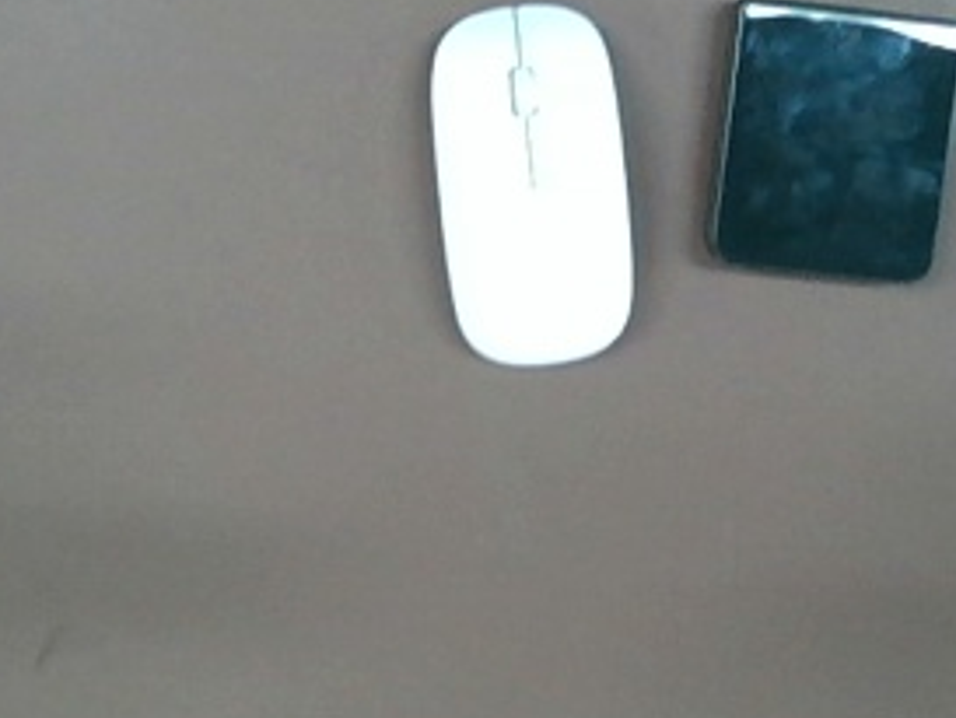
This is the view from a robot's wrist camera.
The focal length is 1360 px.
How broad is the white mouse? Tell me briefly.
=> The white mouse is roughly 58 mm across.
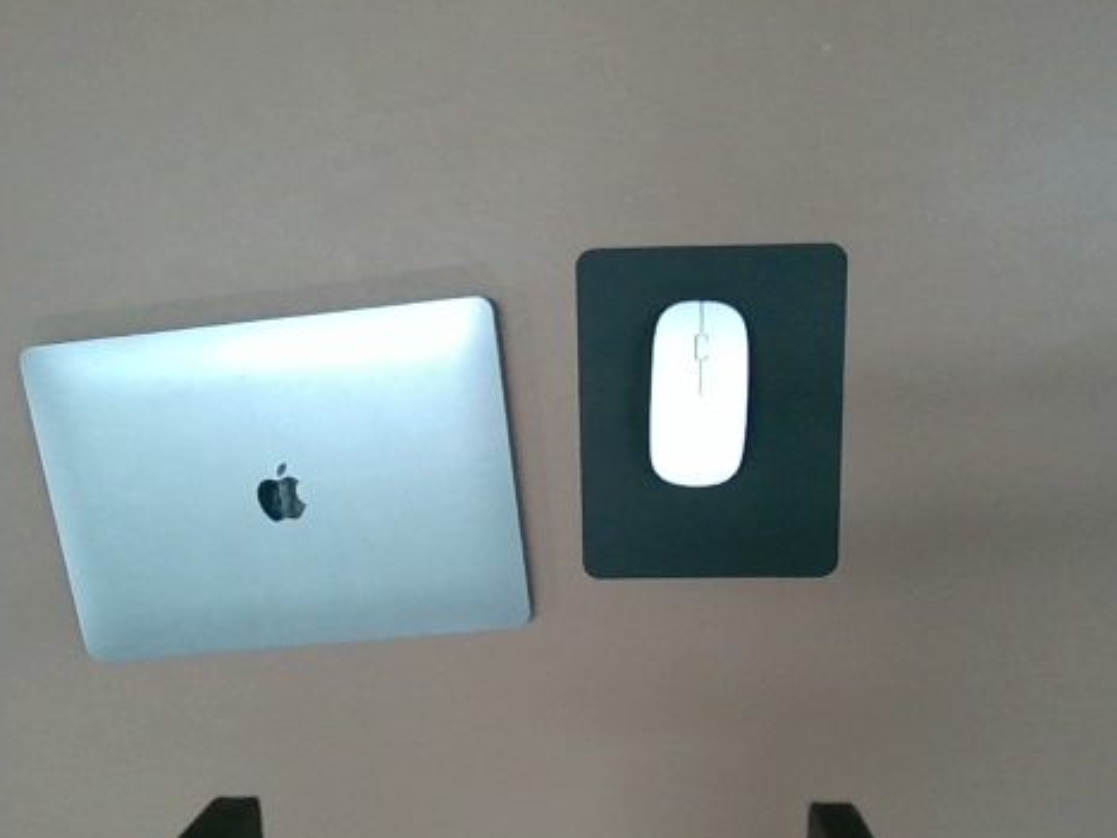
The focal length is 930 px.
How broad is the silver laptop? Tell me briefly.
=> The silver laptop is roughly 209 mm across.
